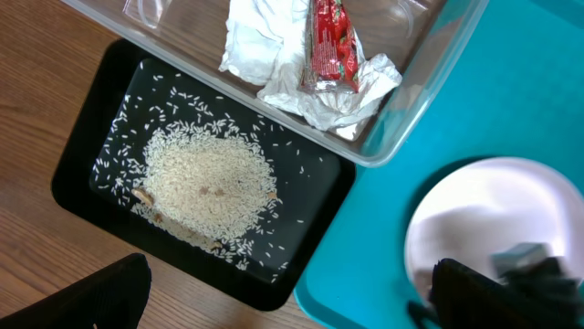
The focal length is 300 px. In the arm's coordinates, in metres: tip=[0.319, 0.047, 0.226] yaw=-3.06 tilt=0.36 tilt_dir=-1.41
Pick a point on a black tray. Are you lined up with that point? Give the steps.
Black tray: pixel (313, 195)
Going straight down, the gripper lands at: (298, 176)
Error right in the image ≈ 0.016 m
Error up in the image ≈ -0.020 m
Image right, in the arm's axes = (cos(yaw), sin(yaw)) = (cos(-3.06), sin(-3.06)) = (-0.997, -0.082)
Image up, in the arm's axes = (-sin(yaw), cos(yaw)) = (0.082, -0.997)
Move = error right × image right + error up × image up = 0.016 × (-0.997, -0.082) + (-0.020) × (0.082, -0.997) = (-0.018, 0.019) m
Target = tip + move = (0.319, 0.047) + (-0.018, 0.019) = (0.301, 0.066) m
Distance to move = √((-0.018)² + 0.019²) = 0.026 m
Lined up (within 0.02 m)? 0.026 ≥ 0.02, so no
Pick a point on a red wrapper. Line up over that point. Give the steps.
Red wrapper: pixel (331, 65)
Going straight down, the gripper lands at: (298, 176)
Error right in the image ≈ 0.029 m
Error up in the image ≈ 0.106 m
Image right, in the arm's axes = (cos(yaw), sin(yaw)) = (cos(-3.06), sin(-3.06)) = (-0.997, -0.082)
Image up, in the arm's axes = (-sin(yaw), cos(yaw)) = (0.082, -0.997)
Move = error right × image right + error up × image up = 0.029 × (-0.997, -0.082) + 0.106 × (0.082, -0.997) = (-0.020, -0.108) m
Target = tip + move = (0.319, 0.047) + (-0.020, -0.108) = (0.299, -0.061) m
Distance to move = √((-0.020)² + (-0.108)²) = 0.110 m
Lined up before moving (within 0.02 m)? 0.110 ≥ 0.02, so no
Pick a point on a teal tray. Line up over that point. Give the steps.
Teal tray: pixel (505, 112)
Going straight down, the gripper lands at: (298, 176)
Error right in the image ≈ 0.216 m
Error up in the image ≈ 0.070 m
Image right, in the arm's axes = (cos(yaw), sin(yaw)) = (cos(-3.06), sin(-3.06)) = (-0.997, -0.082)
Image up, in the arm's axes = (-sin(yaw), cos(yaw)) = (0.082, -0.997)
Move = error right × image right + error up × image up = 0.216 × (-0.997, -0.082) + 0.070 × (0.082, -0.997) = (-0.210, -0.088) m
Target = tip + move = (0.319, 0.047) + (-0.210, -0.088) = (0.109, -0.041) m
Distance to move = √((-0.210)² + (-0.088)²) = 0.228 m
Lined up before moving (within 0.02 m)? 0.228 ≥ 0.02, so no
